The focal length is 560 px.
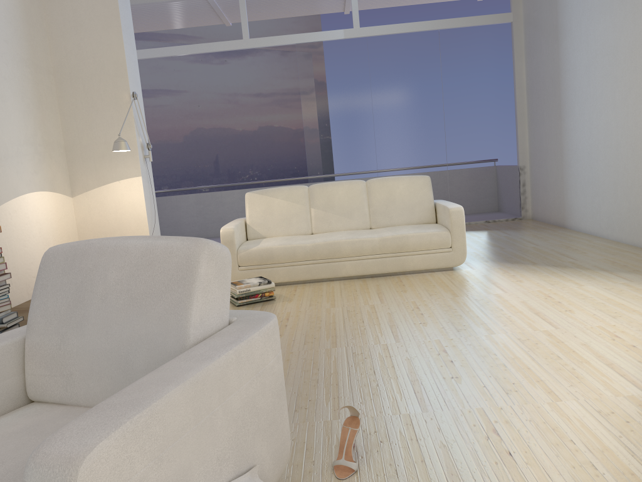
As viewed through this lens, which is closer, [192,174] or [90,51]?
[90,51]

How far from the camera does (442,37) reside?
7.71 m

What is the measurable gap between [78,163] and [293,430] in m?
4.21

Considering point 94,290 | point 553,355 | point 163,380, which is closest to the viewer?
point 163,380

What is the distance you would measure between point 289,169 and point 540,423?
1262 centimetres

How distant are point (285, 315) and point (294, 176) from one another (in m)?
10.7

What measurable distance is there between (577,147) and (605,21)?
1404mm

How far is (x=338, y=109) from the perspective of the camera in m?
7.85

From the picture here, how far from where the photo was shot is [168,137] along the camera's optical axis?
12229 millimetres

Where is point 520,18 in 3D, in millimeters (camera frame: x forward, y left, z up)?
(7625, -2738, 3048)

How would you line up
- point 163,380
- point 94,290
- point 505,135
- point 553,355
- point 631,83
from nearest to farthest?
1. point 163,380
2. point 94,290
3. point 553,355
4. point 631,83
5. point 505,135

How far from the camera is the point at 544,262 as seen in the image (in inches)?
194

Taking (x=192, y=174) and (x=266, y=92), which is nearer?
(x=192, y=174)

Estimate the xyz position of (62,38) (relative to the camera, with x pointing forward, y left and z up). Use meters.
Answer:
(5.26, 2.45, 1.91)

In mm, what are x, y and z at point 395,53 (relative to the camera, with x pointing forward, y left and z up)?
(7738, -1043, 2613)

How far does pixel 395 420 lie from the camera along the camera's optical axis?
220 centimetres

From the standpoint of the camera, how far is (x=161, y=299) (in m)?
1.56

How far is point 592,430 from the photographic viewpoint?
198cm

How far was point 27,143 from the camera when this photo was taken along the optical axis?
473 centimetres

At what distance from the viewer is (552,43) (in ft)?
22.0

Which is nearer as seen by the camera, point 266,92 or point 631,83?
point 631,83

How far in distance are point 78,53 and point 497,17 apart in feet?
17.8

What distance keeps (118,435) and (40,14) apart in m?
5.29
